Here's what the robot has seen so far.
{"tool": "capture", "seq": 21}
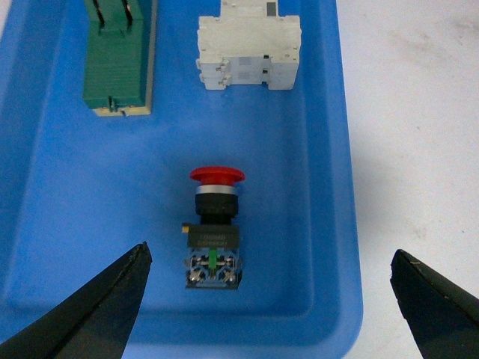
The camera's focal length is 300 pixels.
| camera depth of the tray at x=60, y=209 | 22.3cm |
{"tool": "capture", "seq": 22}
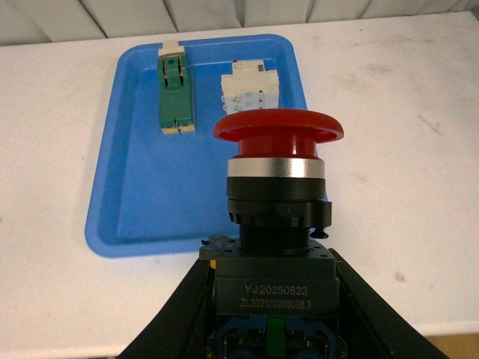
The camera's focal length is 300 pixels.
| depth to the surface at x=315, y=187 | 8.0cm |
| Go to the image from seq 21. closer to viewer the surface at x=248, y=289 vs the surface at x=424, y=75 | the surface at x=248, y=289 |
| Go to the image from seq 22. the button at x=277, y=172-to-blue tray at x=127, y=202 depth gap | 28.4cm |
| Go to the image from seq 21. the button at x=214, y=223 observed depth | 18.8cm |
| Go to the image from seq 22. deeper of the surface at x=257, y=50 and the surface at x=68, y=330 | the surface at x=257, y=50 |
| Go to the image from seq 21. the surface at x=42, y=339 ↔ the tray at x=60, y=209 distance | 18.9cm |
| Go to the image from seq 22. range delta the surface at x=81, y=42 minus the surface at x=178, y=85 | 10.9cm |
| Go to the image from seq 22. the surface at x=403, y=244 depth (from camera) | 32.4cm |
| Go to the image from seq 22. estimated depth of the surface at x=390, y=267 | 31.3cm |
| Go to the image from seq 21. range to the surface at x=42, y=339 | 6.0cm |
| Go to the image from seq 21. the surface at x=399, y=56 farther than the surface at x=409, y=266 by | 16.9cm |
